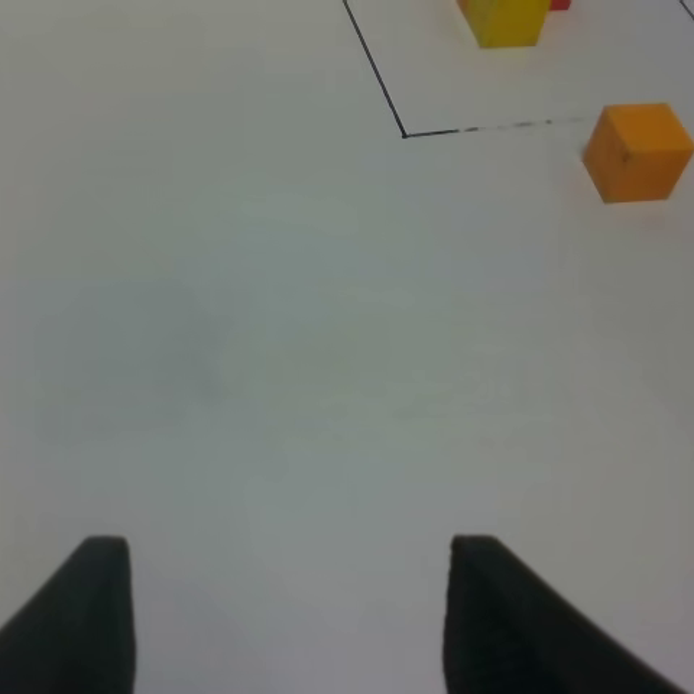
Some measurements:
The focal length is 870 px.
### Which of the yellow cube at pixel x=502, y=22 or the orange block at pixel x=639, y=151 leaves more empty space between itself and the top of the image?
The orange block.

### Seen from in front of a backlit sign showing this photo, does the orange block at pixel x=639, y=151 appear to the right or left of the yellow cube at pixel x=502, y=22?
Right.

### Using the usual image convention with the origin at the top-left corner, which has a greater row index: the yellow cube at pixel x=502, y=22 or the orange block at pixel x=639, y=151?
The orange block.

### If the orange block at pixel x=639, y=151 and the yellow cube at pixel x=502, y=22 got mixed up and traded places, where would the yellow cube at pixel x=502, y=22 sit relative to the orange block at pixel x=639, y=151 afterward, left or right?
Right.

